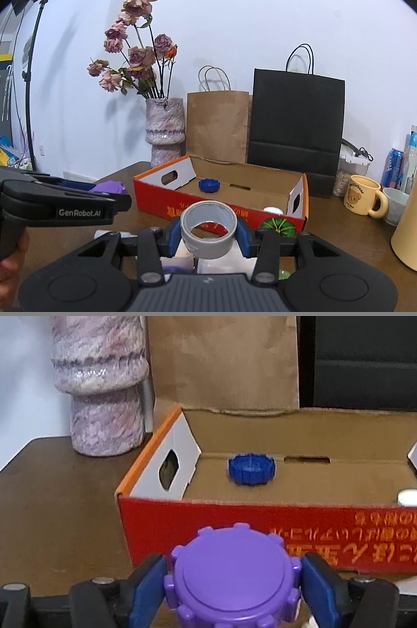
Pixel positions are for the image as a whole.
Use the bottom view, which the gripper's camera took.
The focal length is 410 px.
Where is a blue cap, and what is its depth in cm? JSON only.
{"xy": [251, 470], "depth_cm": 46.1}
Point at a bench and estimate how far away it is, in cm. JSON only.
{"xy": [18, 529], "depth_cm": 38.9}
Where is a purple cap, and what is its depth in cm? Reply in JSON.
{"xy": [233, 593], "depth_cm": 13.8}
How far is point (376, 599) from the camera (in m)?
0.093
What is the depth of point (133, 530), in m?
0.320
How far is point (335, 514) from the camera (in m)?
0.295
